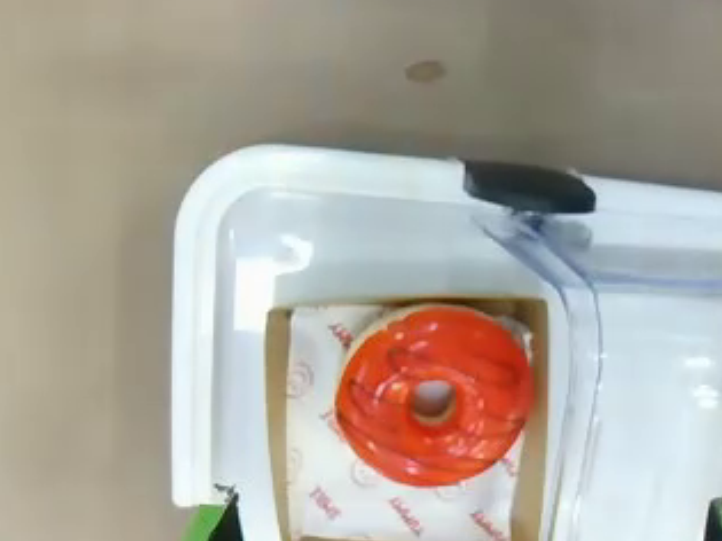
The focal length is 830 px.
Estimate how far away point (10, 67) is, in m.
0.350
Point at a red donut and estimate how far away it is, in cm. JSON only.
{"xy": [452, 345], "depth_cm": 37.5}
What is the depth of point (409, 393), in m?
0.381
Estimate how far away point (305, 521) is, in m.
0.417
